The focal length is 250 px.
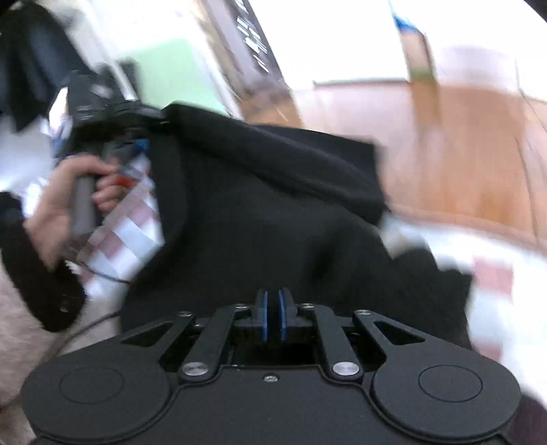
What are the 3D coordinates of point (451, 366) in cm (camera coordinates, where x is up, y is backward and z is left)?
(-3.4, -5.0, -4.9)

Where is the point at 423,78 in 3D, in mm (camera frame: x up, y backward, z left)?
(775, -902, -750)

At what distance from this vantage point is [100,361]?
0.175 ft

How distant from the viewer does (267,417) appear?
1.71 inches

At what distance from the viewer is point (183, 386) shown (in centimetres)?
5.2

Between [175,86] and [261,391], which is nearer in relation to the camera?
[261,391]

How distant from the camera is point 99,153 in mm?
239

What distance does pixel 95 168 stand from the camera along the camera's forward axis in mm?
226

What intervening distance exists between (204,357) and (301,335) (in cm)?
4.0

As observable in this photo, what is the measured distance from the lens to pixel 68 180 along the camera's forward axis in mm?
209

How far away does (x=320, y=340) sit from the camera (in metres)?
0.072

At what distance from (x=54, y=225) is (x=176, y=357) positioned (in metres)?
0.252

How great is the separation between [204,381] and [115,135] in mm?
290

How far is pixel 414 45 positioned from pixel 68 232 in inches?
55.48

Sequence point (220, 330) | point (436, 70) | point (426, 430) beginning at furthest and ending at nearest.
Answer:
point (436, 70) > point (220, 330) > point (426, 430)

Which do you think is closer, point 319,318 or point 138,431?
point 138,431

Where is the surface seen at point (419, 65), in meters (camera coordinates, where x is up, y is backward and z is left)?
(0.827, -0.869, -0.722)

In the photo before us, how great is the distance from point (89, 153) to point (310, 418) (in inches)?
12.36

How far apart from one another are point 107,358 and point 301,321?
0.068 m

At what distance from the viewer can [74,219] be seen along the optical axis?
0.725 feet

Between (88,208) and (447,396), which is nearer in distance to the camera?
(447,396)

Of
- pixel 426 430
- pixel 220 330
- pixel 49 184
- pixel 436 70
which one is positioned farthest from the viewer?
pixel 436 70

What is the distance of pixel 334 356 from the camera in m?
0.062
